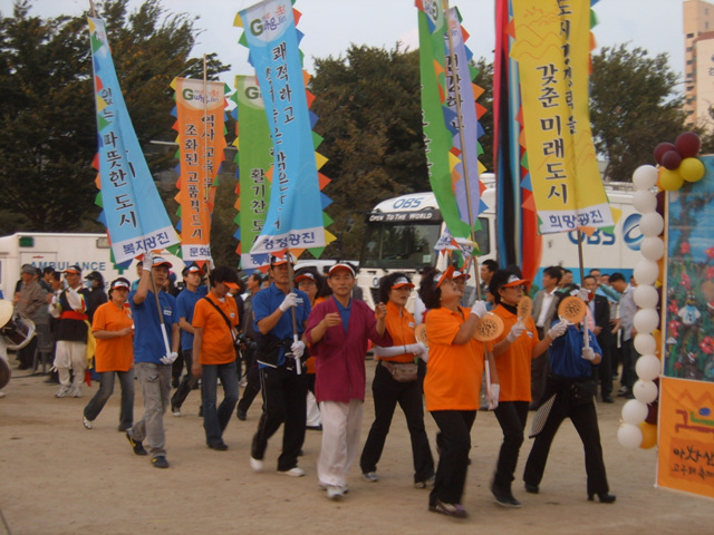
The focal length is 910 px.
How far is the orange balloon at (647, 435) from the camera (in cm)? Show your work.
Edges: (645, 421), (646, 449)
Actual span ≈ 19.0 cm
Apparent span = √((646 - 645)² + (449 - 421)²) = 28 px
Distance = focal length · actual span / apparent span = 910 · 19.0 / 28 = 617.5 cm
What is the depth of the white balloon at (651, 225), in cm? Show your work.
Edges: (651, 211), (651, 236)
Actual span ≈ 16.4 cm
Apparent span = 236 - 211 = 25 px
Distance = focal length · actual span / apparent span = 910 · 16.4 / 25 = 597.0 cm
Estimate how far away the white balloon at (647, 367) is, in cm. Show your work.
Edges: (648, 354), (648, 380)
Actual span ≈ 16.9 cm
Apparent span = 380 - 354 = 26 px
Distance = focal length · actual span / apparent span = 910 · 16.9 / 26 = 591.5 cm
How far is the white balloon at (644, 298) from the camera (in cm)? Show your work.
Edges: (633, 296), (658, 296)
Actual span ≈ 16.5 cm
Apparent span = 658 - 633 = 25 px
Distance = focal length · actual span / apparent span = 910 · 16.5 / 25 = 600.6 cm
